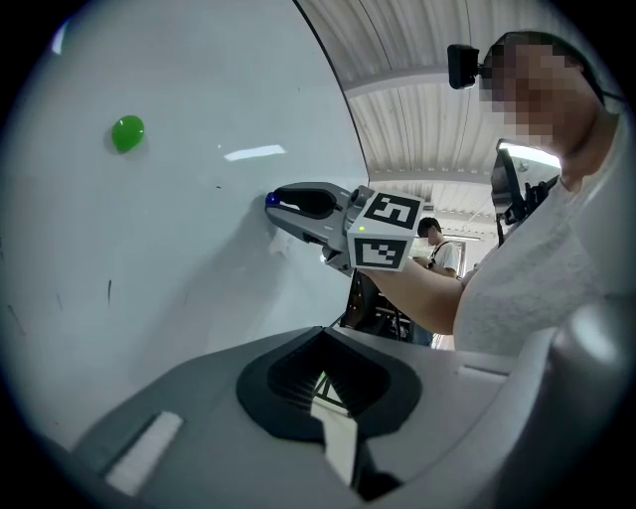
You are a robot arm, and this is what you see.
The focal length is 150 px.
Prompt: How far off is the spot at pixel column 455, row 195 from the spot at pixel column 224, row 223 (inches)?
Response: 152.1 in.

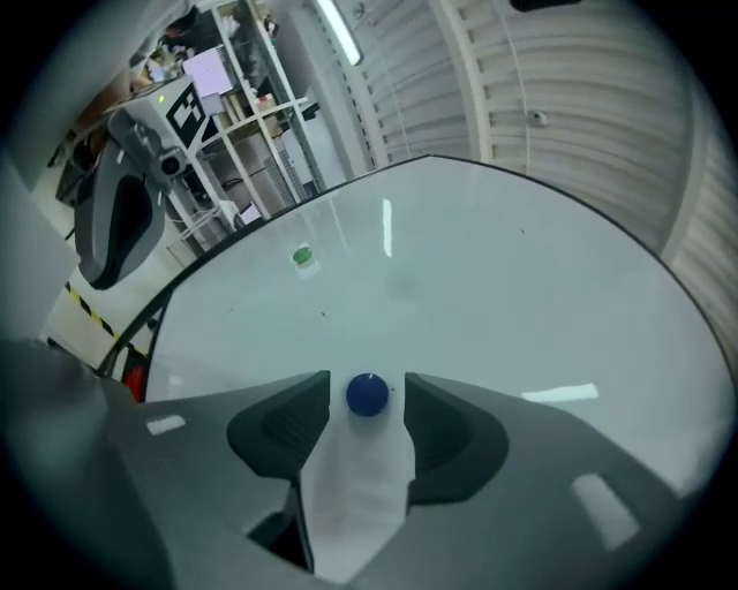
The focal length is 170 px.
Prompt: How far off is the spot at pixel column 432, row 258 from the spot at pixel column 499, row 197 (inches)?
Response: 8.7 in.

